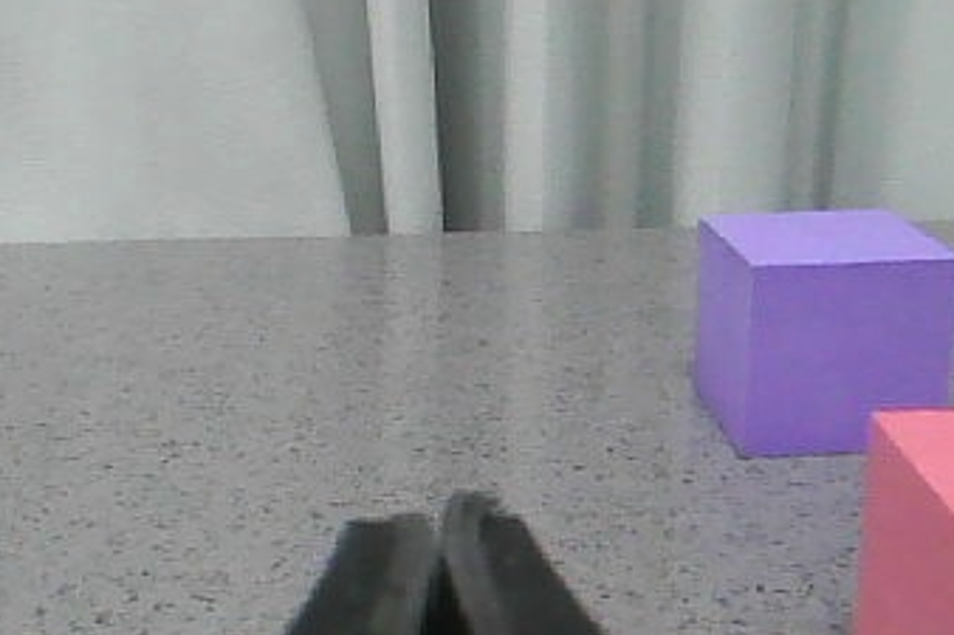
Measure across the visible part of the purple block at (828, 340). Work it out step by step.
True span ≈ 7.6 cm
Edges: (828, 213), (828, 450)
Span in the image = 450 − 213 = 237 px
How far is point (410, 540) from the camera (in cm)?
11.0
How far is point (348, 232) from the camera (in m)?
0.68
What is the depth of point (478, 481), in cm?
39.8
